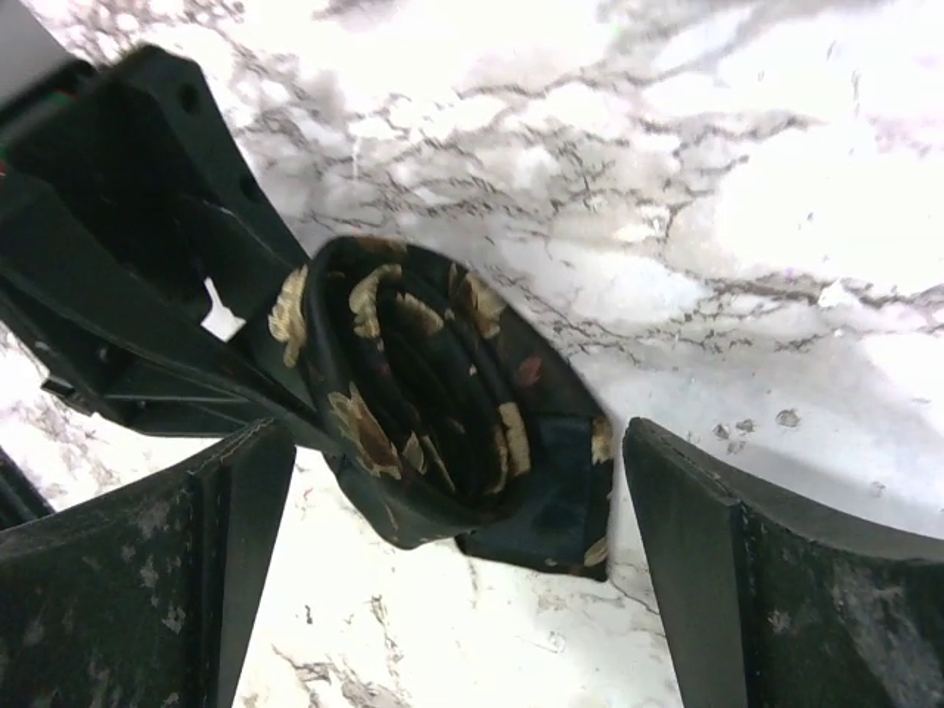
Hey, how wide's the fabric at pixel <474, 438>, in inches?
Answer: about 3.6 inches
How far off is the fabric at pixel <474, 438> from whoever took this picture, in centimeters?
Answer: about 19.3 centimeters
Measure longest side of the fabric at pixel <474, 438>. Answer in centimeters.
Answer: about 13.9 centimeters
